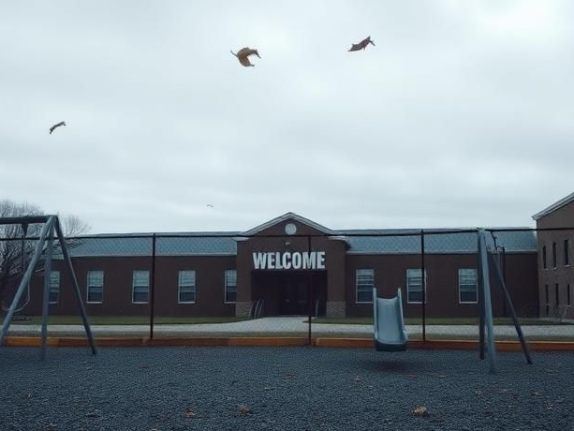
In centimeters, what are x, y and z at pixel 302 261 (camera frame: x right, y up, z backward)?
(90, -264, -3745)

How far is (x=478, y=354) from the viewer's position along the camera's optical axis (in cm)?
1235

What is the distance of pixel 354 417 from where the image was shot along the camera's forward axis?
6153 mm

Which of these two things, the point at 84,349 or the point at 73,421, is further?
the point at 84,349

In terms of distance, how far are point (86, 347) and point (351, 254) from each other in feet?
93.0

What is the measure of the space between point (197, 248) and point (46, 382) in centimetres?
3462

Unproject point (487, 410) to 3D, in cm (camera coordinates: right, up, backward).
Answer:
(197, -192, -654)

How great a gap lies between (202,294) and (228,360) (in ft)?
105

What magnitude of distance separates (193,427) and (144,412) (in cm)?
91

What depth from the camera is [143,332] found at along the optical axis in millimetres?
20761

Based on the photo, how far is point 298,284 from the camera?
4063 cm

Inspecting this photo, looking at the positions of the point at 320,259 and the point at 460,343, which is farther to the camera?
the point at 320,259

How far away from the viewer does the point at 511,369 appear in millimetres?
10075

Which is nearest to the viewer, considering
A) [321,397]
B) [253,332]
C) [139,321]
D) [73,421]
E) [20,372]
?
[73,421]

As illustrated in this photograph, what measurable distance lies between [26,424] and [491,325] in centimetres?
676

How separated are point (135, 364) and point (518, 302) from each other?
116ft

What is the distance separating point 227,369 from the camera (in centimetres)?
996

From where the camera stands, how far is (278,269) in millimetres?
37675

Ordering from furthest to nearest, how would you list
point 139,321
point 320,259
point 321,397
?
point 320,259, point 139,321, point 321,397

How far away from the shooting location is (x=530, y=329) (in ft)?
74.2

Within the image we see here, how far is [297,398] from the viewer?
23.7ft

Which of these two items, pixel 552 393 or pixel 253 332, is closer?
pixel 552 393

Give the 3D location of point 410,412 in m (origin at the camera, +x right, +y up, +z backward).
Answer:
(1.19, -1.91, -6.42)
